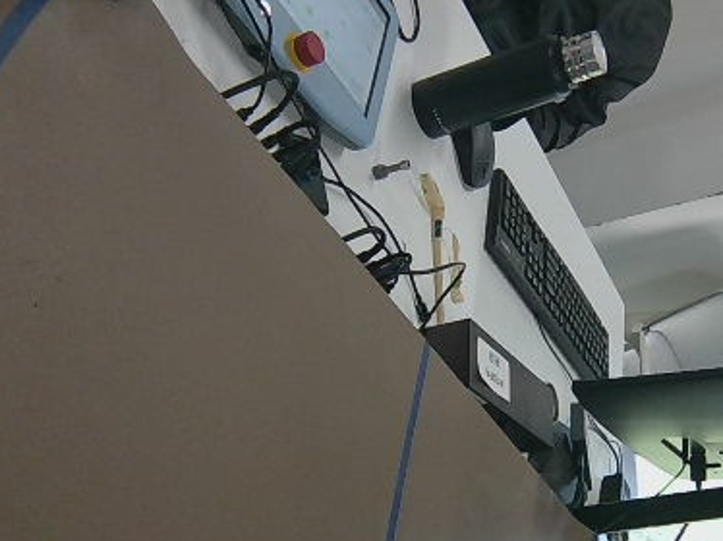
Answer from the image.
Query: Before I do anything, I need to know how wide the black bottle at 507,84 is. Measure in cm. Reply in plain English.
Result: The breadth of the black bottle at 507,84 is about 7.0 centimetres.
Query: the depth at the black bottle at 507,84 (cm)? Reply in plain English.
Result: From where the picture was taken, the black bottle at 507,84 is about 102.4 centimetres away.
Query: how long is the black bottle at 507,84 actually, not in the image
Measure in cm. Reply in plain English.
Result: The maximum extent of the black bottle at 507,84 is roughly 23.1 centimetres.
